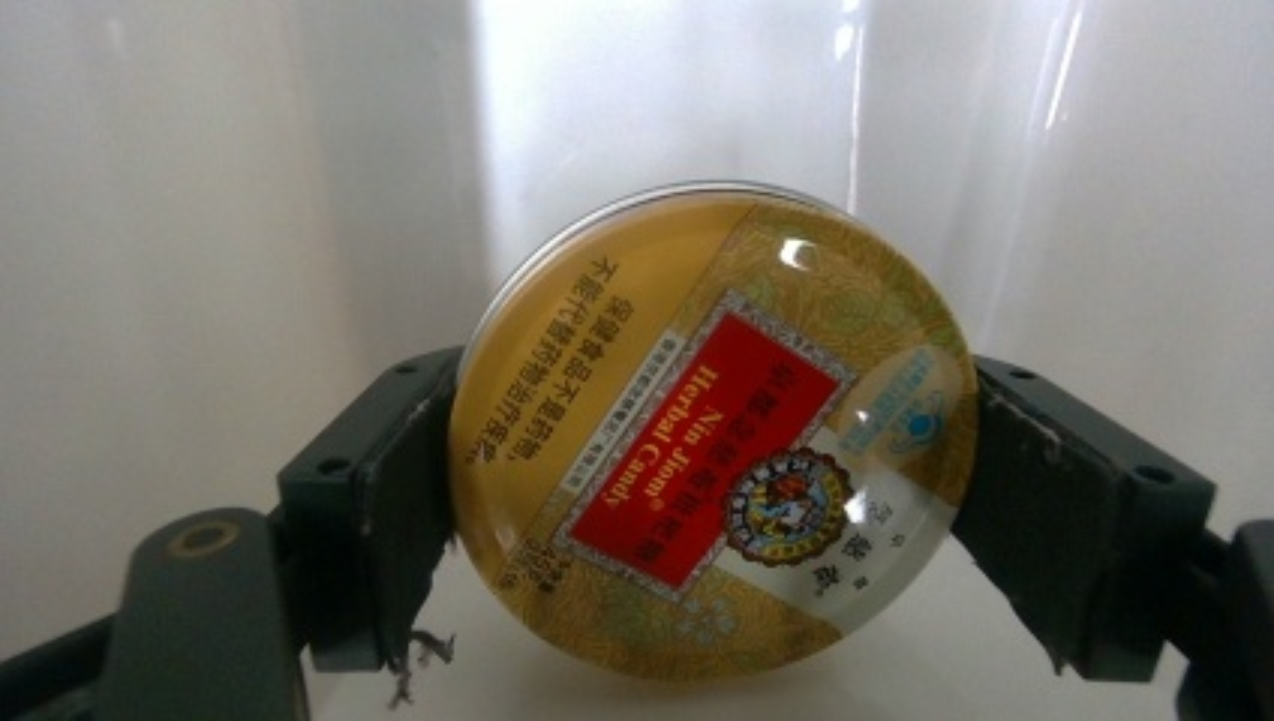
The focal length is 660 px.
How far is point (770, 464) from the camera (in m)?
0.082
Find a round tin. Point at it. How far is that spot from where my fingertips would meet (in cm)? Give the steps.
Where the fingertips would meet: pixel (687, 398), depth ≈ 11.2 cm
Round tin: pixel (713, 416), depth ≈ 8.0 cm
Forward = object depth - fingertip depth = 8.0 - 11.2 = -3.2 cm
Right of the fingertips ≈ 0.1 cm
Down from the fingertips ≈ 0.0 cm
Straight-line distance = sqrt(forward^2 + right^2 + down^2) = sqrt((-3.2)^2 + 0.1^2 + 0.0^2) = 3.2 cm
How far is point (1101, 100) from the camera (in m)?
0.141
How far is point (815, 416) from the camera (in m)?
0.081
